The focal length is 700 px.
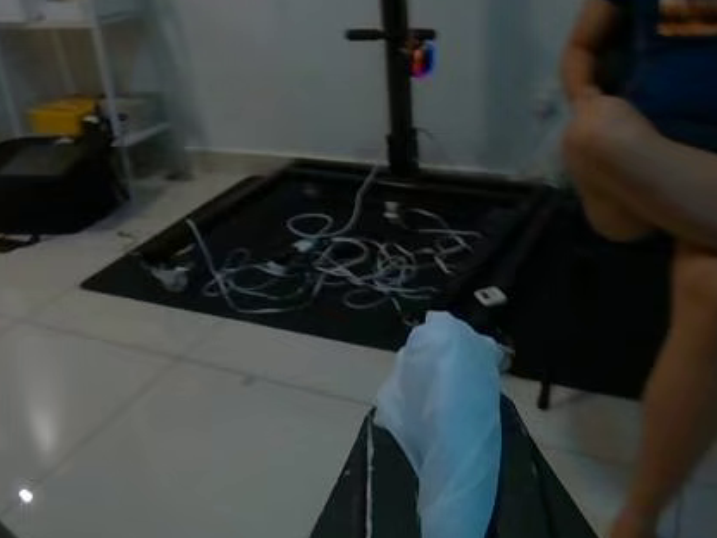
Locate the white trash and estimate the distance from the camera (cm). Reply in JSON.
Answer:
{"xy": [447, 469], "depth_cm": 7.6}

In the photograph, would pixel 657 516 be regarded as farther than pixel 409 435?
Yes

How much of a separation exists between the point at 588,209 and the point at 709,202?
8.59 inches

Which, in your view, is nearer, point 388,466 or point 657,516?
point 388,466

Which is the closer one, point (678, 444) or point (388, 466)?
point (388, 466)

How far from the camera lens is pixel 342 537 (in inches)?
2.92

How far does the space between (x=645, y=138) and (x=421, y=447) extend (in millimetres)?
876

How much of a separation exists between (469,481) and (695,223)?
2.898 feet

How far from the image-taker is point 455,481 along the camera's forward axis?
74 millimetres

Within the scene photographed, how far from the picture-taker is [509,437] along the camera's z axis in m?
0.08

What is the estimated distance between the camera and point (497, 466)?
0.244 feet

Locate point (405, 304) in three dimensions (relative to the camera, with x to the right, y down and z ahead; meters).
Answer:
(0.115, 0.085, 1.688)

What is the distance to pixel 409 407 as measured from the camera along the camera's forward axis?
8.4cm

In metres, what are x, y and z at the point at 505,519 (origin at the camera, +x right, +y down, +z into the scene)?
(0.016, 0.026, 0.072)

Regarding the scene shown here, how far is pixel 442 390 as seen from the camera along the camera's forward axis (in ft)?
0.28

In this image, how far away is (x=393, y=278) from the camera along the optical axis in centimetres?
179.1

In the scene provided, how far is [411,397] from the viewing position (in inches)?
3.34

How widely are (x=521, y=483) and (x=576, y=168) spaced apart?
0.92 meters
